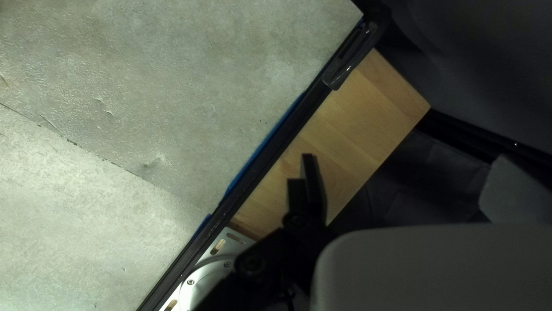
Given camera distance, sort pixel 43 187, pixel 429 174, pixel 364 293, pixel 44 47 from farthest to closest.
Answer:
pixel 429 174, pixel 43 187, pixel 44 47, pixel 364 293

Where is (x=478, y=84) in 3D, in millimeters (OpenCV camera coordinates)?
(206, -72, 312)

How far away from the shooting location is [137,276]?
413mm

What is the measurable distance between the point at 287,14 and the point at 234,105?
0.376ft

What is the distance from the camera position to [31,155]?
0.331m

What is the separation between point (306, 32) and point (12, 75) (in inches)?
11.81

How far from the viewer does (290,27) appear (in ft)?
1.100

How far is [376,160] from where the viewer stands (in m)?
0.424

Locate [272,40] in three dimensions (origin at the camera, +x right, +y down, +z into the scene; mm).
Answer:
(-4, -126, 337)

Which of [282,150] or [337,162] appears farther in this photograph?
[337,162]

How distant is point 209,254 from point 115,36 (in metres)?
0.290

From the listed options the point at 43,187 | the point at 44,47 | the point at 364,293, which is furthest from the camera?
the point at 43,187

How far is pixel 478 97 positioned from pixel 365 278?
0.339 m

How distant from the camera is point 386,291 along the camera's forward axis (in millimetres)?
66

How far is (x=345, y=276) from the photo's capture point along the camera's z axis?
0.231 feet

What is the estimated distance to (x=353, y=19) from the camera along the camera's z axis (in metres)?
0.345

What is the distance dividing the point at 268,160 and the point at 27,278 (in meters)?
0.337

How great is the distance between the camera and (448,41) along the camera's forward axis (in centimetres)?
29.7

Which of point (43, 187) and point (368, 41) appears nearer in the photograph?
point (368, 41)

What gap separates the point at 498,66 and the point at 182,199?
1.191 ft

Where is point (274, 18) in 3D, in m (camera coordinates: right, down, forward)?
(-0.001, -0.147, 0.329)

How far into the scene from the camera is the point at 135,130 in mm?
343

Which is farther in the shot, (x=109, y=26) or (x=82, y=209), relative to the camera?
(x=82, y=209)
